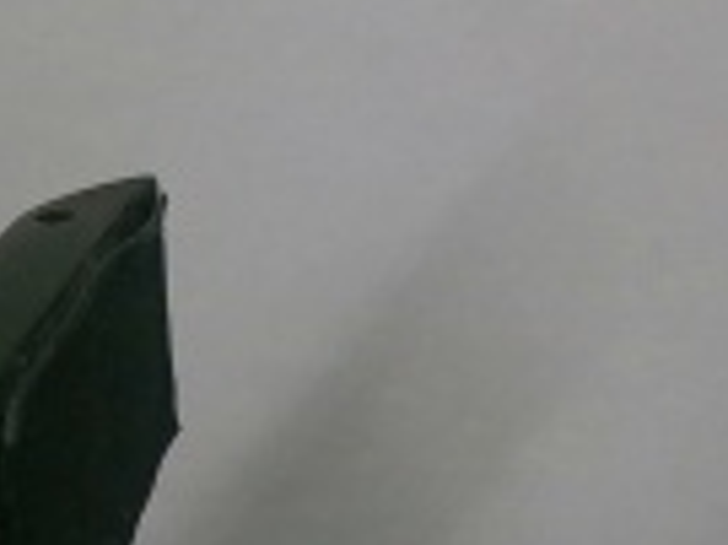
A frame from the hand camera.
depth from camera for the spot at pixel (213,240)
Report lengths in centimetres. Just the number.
16.0
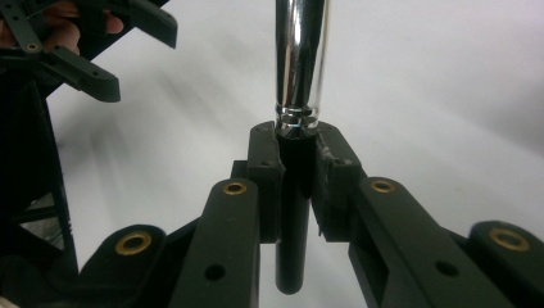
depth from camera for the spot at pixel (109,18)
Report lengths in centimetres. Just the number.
22.5
